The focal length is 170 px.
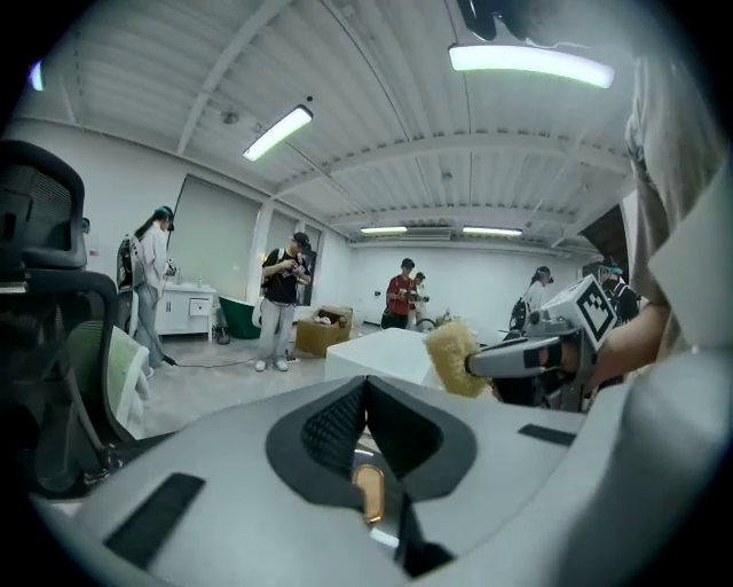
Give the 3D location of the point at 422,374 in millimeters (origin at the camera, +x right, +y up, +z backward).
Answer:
(371, -533, -1018)

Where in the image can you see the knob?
(368, 492)

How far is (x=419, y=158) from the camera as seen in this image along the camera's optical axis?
6.391 ft

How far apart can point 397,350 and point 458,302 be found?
10.879 feet

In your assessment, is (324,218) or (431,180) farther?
(324,218)

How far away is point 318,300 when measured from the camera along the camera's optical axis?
15.290 feet

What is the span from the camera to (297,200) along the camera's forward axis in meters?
3.41

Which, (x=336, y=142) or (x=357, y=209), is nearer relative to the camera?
(x=336, y=142)

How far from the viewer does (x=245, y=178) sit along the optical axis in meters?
2.37

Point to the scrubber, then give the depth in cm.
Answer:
(455,358), 16.7 cm

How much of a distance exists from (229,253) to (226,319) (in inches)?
47.72

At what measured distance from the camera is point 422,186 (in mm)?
2565

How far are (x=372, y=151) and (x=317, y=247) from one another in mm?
3084

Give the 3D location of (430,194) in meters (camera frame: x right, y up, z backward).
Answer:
(1.180, 1.753, -2.749)

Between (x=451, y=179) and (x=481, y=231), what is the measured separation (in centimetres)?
134.1

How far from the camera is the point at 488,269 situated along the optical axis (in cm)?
378.4

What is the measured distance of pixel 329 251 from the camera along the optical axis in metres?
4.75

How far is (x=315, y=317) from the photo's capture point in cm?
276.6

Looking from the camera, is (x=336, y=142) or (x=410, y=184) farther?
(x=410, y=184)
